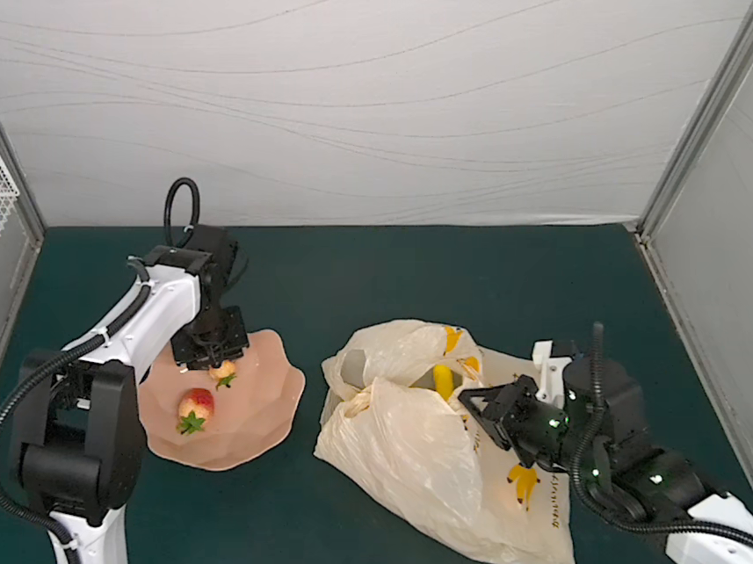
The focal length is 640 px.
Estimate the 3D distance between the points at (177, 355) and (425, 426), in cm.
33.8
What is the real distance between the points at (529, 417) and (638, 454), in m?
0.115
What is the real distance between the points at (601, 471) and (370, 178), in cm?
71.9
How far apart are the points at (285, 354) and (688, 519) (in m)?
0.588
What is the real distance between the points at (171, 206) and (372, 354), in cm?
36.1
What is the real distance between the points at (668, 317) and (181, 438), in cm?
85.1
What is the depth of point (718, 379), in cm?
108.9
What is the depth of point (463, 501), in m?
0.760
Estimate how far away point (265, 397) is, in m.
0.991
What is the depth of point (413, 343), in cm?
92.6
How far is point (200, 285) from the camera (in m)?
0.699
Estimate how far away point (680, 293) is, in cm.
120.6
